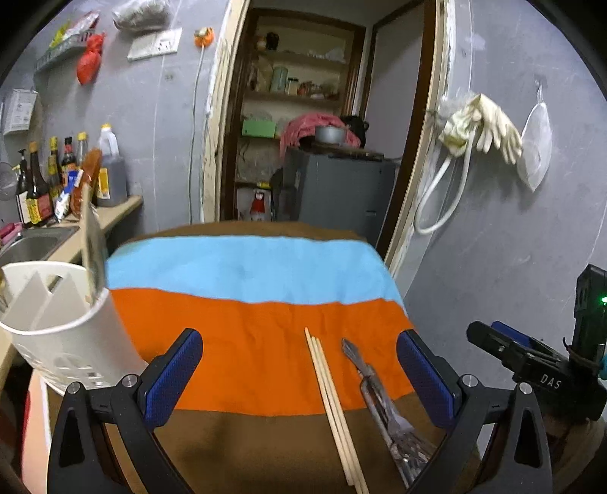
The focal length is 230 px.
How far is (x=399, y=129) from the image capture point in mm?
1052

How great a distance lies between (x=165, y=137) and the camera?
52.4 centimetres

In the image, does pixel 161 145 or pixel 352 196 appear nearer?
pixel 161 145

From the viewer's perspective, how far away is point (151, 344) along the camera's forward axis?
211mm

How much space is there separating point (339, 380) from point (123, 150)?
80.8cm

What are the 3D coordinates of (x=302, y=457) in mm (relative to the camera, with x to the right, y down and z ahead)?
(2, 161, 147)

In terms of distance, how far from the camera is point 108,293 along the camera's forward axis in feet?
0.351

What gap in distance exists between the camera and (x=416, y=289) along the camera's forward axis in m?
0.924

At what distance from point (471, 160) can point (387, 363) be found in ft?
2.478

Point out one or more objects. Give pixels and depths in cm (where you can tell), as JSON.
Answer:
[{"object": "hose", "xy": [474, 129], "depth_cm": 46.1}, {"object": "striped cloth", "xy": [246, 334], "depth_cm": 25.6}, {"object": "grey cabinet", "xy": [337, 190], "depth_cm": 107.8}, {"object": "steel sink", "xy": [34, 243]}, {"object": "white divided utensil holder", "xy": [57, 323]}]

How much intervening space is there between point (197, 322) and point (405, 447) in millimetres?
261

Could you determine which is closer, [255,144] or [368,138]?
[368,138]

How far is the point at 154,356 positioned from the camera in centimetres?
20.1

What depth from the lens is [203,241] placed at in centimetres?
38.2

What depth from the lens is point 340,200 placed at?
111.5 cm

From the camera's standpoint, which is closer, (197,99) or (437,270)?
(197,99)

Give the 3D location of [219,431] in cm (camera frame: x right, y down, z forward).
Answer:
(-7.0, 14.5, 15.7)

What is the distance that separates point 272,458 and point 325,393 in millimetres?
85
